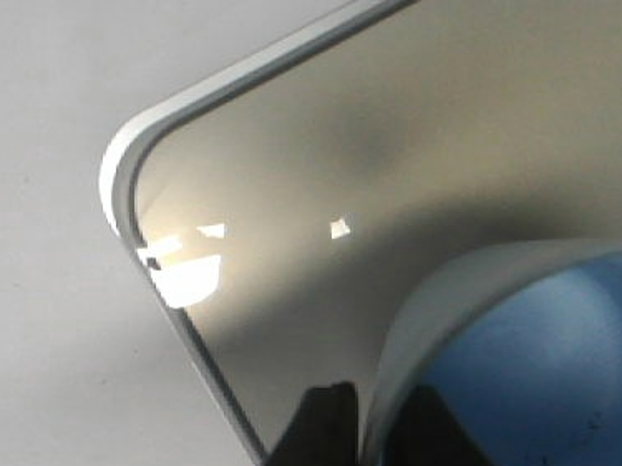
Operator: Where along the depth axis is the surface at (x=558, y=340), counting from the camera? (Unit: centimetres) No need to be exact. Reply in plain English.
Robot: The distance from the camera to the surface at (x=558, y=340) comes out to 19 cm.
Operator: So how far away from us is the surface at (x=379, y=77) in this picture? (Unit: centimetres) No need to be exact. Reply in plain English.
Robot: The distance from the camera to the surface at (x=379, y=77) is 18 cm.
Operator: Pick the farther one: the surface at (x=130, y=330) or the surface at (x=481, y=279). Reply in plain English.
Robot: Out of the surface at (x=130, y=330) and the surface at (x=481, y=279), the one further from the camera is the surface at (x=130, y=330).
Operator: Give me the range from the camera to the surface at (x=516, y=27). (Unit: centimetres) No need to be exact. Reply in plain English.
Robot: From the lens, the surface at (x=516, y=27) is about 18 cm away.
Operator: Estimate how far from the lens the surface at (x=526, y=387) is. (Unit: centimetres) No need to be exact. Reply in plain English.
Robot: The distance from the camera to the surface at (x=526, y=387) comes out to 19 cm.
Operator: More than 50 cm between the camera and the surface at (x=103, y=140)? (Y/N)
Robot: N.
